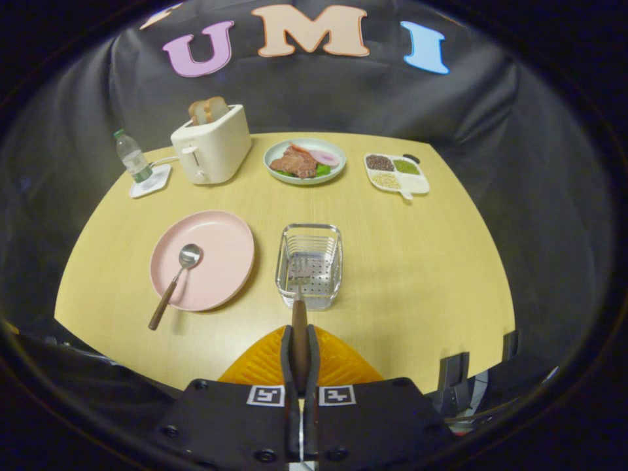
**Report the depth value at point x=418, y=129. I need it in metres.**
0.640

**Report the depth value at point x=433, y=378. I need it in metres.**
0.217

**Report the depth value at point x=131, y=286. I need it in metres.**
0.300

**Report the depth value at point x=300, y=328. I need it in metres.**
0.132

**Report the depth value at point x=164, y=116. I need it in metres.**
0.570

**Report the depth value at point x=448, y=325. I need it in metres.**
0.275

